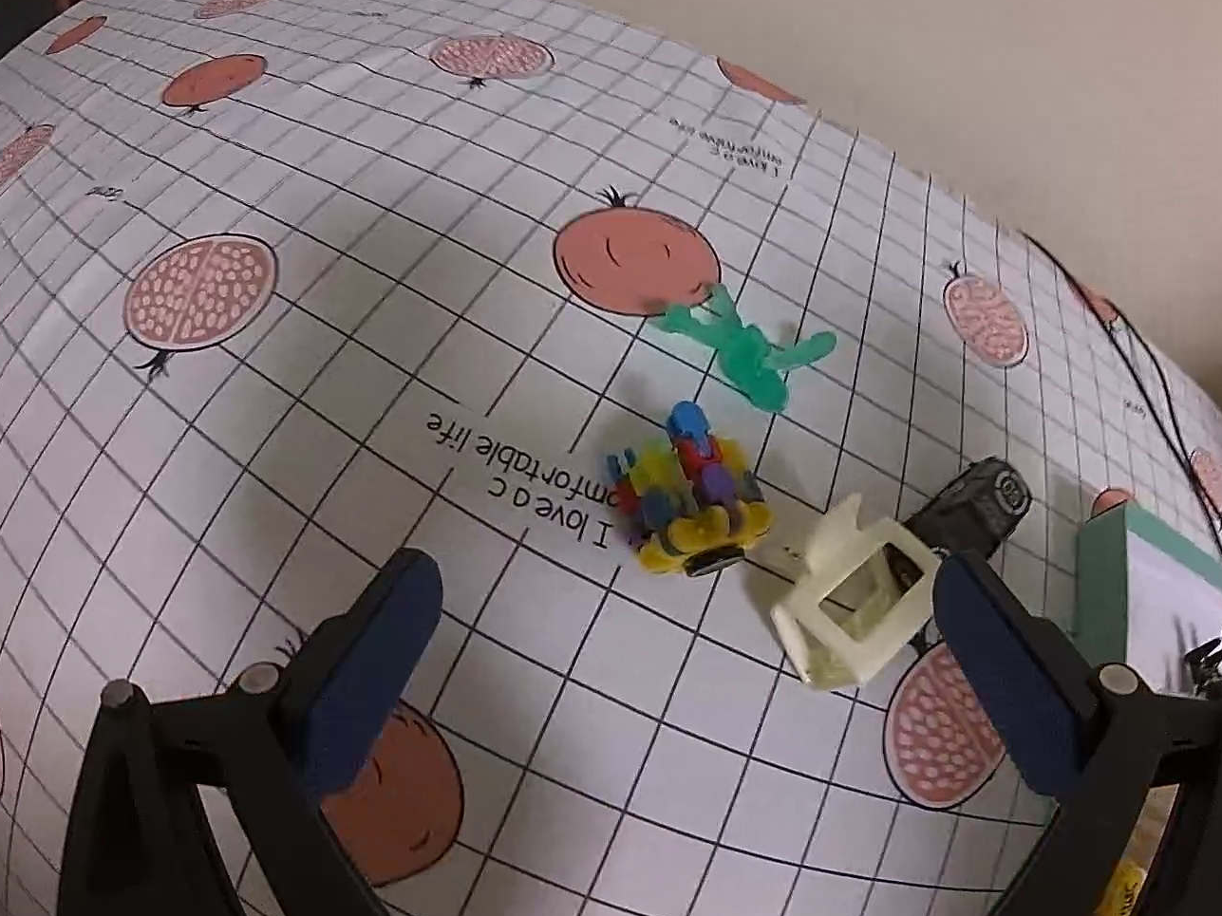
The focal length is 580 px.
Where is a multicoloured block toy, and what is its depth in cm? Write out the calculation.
Pixel: (694, 505)
Edges: (663, 444), (720, 568)
Span in pixels = √((720 − 663)² + (568 − 444)²) = 136 px
Actual span ≈ 3.7 cm
Depth = focal length × actual span ÷ span in pixels = 580 × 3.7 ÷ 136 = 15.8 cm
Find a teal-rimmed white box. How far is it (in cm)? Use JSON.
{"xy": [1153, 595], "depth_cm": 22.4}
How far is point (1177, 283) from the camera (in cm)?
36.1
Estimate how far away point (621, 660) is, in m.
0.153
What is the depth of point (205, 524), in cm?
12.9
